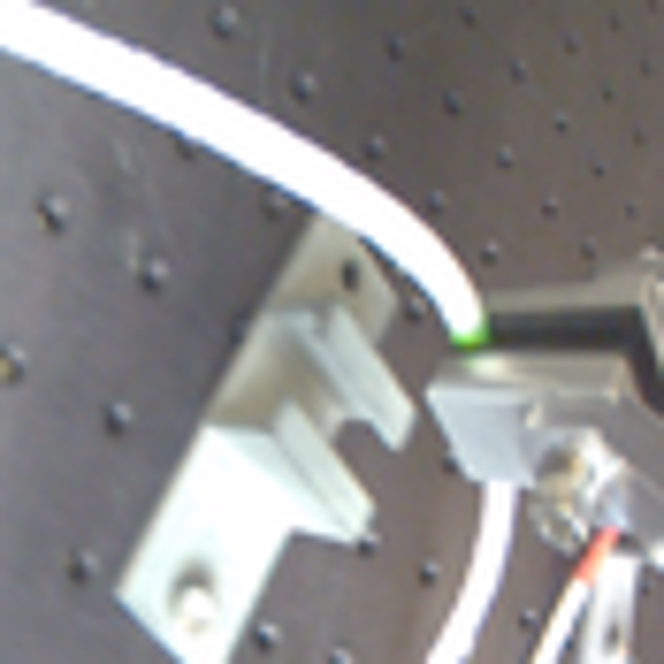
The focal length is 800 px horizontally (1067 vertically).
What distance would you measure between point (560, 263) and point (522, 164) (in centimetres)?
3.1

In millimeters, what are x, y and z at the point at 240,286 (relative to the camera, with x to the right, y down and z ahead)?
(-22, -8, 190)

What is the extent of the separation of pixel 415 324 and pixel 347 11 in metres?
0.069

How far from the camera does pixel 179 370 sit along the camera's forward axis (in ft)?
0.588

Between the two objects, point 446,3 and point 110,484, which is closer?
point 110,484

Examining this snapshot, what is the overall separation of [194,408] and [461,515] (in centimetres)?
9.4

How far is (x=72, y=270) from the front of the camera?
0.164m

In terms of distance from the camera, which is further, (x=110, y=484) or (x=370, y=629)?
(x=370, y=629)

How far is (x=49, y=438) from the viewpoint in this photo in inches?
6.28

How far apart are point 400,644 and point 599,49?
188 millimetres

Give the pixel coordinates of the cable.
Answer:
(164, 103)

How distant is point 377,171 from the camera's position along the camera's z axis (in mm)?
220

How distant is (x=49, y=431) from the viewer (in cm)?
16.0

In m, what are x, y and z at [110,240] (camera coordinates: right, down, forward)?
(-0.048, -0.015, 0.170)

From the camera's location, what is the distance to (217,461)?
18.2 cm

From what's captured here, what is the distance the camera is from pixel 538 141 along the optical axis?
0.267 m

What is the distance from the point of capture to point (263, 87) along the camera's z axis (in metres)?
0.197

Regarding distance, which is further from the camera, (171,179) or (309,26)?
(309,26)
